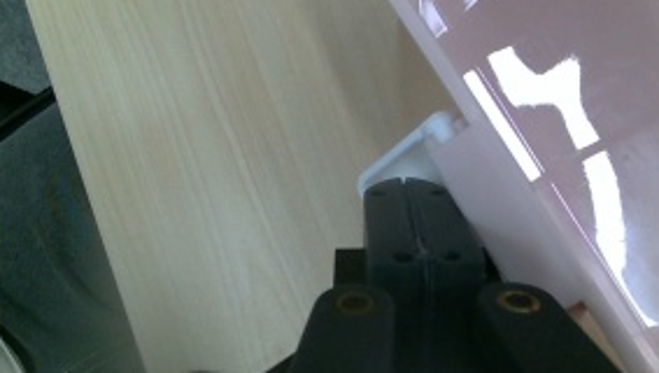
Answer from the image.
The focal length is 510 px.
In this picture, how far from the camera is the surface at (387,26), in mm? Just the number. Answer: 213
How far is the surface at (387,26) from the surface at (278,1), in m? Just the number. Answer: 0.052
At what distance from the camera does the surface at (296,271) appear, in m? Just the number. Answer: 0.223
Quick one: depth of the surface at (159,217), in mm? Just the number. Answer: 245
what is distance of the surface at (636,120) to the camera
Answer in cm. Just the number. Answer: 18.1
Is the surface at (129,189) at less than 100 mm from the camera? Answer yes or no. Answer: no
